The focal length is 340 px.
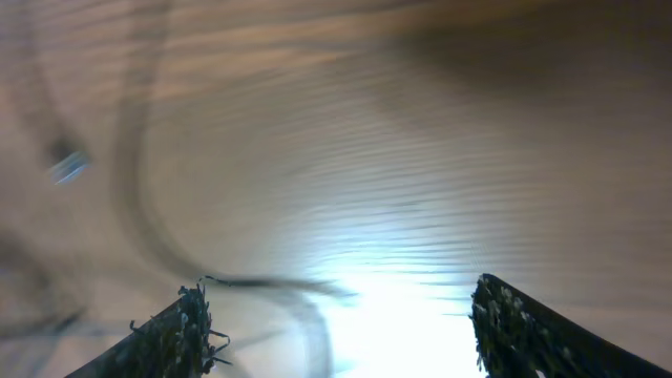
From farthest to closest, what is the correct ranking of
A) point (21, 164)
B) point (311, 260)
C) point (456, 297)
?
point (21, 164), point (311, 260), point (456, 297)

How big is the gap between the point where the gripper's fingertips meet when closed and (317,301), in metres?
0.14

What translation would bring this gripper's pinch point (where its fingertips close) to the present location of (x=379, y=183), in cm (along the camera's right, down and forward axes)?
(2.9, -3.7, 11.3)

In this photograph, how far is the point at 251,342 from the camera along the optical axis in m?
0.25

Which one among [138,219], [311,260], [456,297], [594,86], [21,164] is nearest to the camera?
[594,86]

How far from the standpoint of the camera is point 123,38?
0.782ft

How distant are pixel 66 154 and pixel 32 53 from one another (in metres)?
0.08

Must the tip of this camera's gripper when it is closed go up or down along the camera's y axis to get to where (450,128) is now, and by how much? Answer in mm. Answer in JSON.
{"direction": "up", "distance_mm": 68}

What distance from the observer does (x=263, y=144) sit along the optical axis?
22.3 centimetres

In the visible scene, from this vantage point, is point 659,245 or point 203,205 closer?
point 659,245

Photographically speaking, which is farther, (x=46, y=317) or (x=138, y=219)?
(x=46, y=317)

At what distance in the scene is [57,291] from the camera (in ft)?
0.96

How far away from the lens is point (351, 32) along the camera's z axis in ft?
0.65

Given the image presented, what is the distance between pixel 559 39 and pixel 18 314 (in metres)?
0.47

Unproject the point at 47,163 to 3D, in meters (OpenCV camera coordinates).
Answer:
(-0.231, -0.020, 0.273)

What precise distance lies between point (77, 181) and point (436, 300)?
0.928 ft

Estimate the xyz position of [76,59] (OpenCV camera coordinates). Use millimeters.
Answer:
(-191, -95, 251)

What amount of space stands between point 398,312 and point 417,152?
10.2 cm

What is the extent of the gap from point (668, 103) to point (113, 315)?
1.290 feet

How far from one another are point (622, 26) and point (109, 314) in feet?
1.29

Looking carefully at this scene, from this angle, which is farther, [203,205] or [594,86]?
[203,205]

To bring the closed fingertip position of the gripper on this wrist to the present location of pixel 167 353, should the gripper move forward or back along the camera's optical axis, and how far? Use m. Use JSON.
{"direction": "back", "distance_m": 0.021}

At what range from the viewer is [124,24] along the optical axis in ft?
0.78

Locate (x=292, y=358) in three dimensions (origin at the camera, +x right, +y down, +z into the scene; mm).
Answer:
(-29, 122, 242)

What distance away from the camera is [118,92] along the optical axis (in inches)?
9.68

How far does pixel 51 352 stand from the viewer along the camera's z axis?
306 mm

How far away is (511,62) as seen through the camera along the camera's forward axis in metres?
0.18
